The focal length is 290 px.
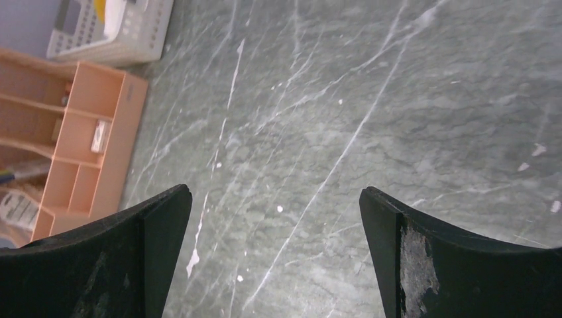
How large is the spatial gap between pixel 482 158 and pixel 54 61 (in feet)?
2.170

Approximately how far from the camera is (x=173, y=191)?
13.0 centimetres

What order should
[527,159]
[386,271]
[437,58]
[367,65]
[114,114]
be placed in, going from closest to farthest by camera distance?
[386,271]
[527,159]
[437,58]
[367,65]
[114,114]

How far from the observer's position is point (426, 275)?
7.9 cm

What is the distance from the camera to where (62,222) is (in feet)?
1.393

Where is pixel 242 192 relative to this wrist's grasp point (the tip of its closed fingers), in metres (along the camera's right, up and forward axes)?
(-0.046, -0.023, 0.198)

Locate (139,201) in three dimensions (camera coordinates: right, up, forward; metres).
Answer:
(-0.236, -0.070, 0.460)

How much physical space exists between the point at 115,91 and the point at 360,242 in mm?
480

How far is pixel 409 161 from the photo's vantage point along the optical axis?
25.1 cm

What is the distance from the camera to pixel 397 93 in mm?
268

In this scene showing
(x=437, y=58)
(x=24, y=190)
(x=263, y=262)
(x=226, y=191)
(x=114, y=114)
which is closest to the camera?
(x=437, y=58)

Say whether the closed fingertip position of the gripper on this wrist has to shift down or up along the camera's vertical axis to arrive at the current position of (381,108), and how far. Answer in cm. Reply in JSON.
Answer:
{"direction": "up", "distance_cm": 6.6}

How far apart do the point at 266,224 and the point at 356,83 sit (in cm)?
18.0

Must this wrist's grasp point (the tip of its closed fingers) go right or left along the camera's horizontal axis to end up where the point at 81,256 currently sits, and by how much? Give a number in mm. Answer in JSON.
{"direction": "left", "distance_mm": 45}

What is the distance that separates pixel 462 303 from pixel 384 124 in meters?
0.221

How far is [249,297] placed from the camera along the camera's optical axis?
31.6cm

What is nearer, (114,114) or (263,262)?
(263,262)

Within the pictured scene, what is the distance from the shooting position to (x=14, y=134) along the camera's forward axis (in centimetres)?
58.2

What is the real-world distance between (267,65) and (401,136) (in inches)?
7.54

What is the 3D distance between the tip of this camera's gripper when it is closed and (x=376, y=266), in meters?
0.059

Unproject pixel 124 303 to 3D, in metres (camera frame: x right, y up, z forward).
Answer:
(-0.051, -0.046, 0.089)

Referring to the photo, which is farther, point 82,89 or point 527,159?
point 82,89

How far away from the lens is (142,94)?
502mm

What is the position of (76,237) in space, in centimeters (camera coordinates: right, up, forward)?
(-5.9, -2.3, 8.0)

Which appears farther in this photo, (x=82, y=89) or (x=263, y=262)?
(x=82, y=89)

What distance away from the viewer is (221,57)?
1.352 feet

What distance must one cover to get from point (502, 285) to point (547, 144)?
0.698 ft
